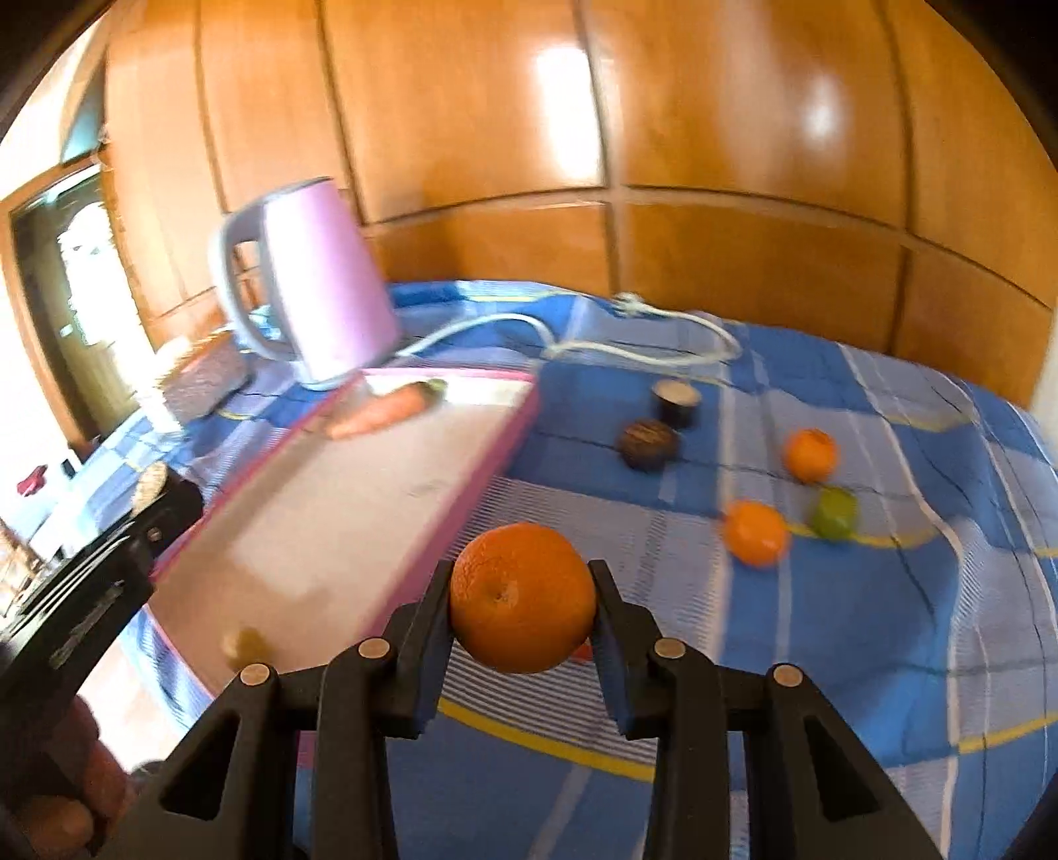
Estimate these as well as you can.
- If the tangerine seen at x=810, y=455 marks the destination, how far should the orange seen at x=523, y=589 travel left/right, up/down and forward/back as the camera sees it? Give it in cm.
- 19 centimetres to the right, 3 centimetres up and 13 centimetres forward
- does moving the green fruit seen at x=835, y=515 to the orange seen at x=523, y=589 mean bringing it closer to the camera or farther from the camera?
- closer
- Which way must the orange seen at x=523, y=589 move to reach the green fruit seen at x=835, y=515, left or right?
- right
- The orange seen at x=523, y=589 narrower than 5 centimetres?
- yes
